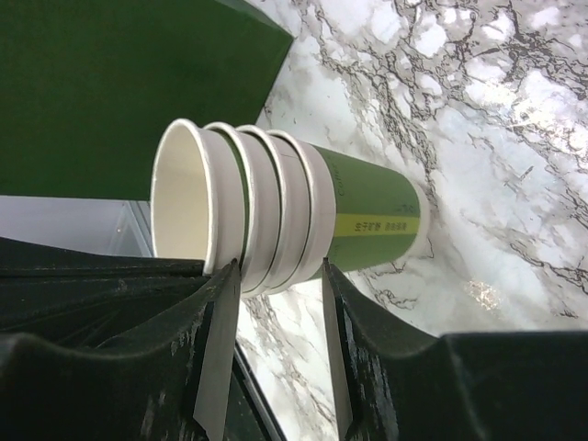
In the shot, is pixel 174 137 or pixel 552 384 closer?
pixel 552 384

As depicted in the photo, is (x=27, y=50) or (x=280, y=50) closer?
(x=27, y=50)

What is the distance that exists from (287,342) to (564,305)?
0.241m

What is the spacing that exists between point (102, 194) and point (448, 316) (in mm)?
324

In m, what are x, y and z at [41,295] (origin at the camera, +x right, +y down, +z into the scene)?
(-0.075, 0.022, 0.106)

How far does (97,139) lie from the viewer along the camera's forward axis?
0.308m

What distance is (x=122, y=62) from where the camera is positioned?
0.913 ft

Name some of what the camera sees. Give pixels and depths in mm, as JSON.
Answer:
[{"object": "green cups", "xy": [367, 216], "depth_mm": 197}]

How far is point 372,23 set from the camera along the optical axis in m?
0.289

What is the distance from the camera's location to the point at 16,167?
0.286 metres

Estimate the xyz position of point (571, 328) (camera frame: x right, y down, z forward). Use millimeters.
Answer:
(156, 60, 202)

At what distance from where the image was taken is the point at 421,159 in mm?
263

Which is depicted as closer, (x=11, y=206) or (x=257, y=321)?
(x=257, y=321)

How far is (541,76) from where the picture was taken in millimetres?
210

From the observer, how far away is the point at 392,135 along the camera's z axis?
0.278m

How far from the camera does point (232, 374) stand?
434 mm

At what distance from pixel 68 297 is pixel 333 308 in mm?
80

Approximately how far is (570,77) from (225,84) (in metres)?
0.270
